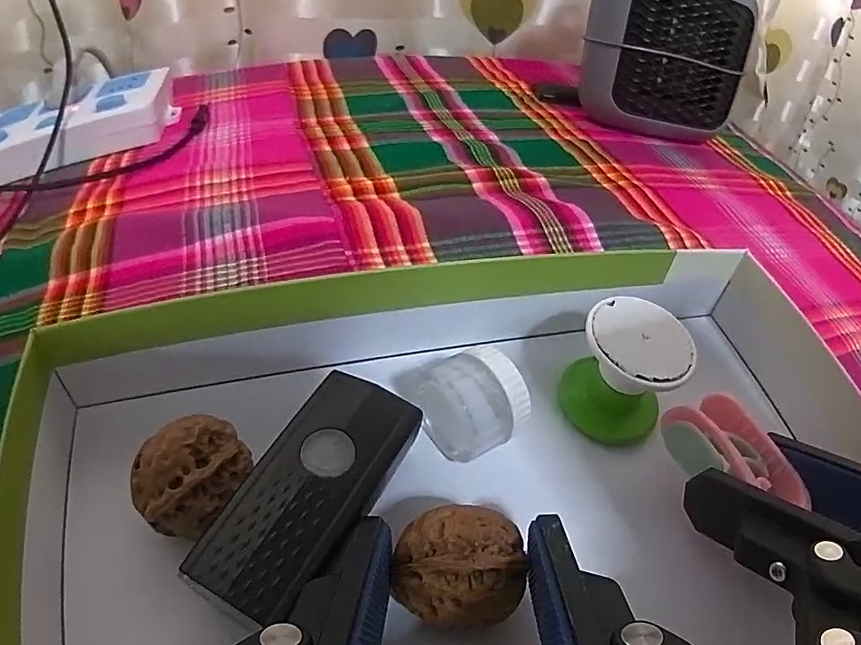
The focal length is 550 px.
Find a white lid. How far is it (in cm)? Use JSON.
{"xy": [490, 355], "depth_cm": 13.9}
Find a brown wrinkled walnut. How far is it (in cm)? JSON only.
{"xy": [194, 464], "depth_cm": 11.1}
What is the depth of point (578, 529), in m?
0.142
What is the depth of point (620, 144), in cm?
31.1
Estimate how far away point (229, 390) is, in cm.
15.3
